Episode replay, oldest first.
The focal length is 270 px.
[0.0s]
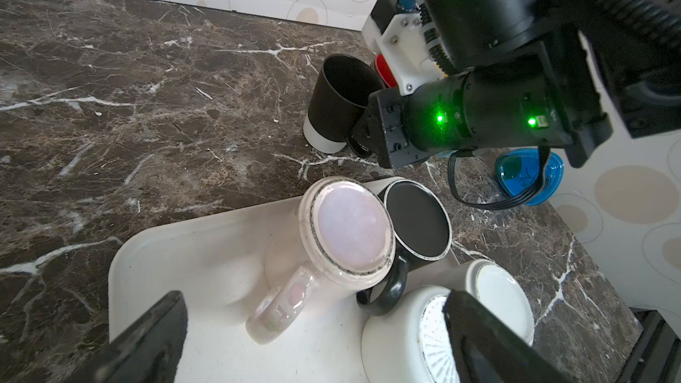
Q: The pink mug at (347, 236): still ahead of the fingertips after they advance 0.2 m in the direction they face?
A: Nope.
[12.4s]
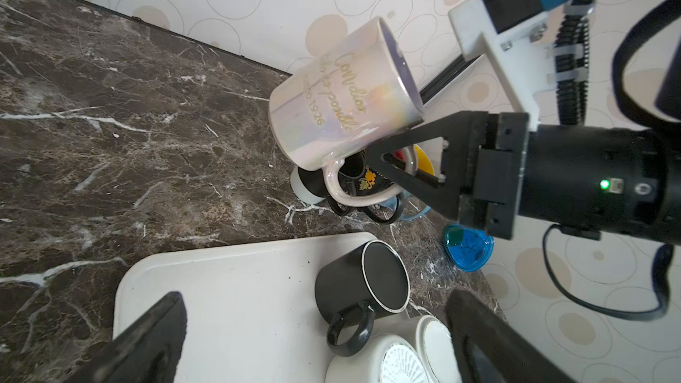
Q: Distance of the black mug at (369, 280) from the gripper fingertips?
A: 0.228 m.
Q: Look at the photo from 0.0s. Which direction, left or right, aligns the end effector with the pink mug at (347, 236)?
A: Right.
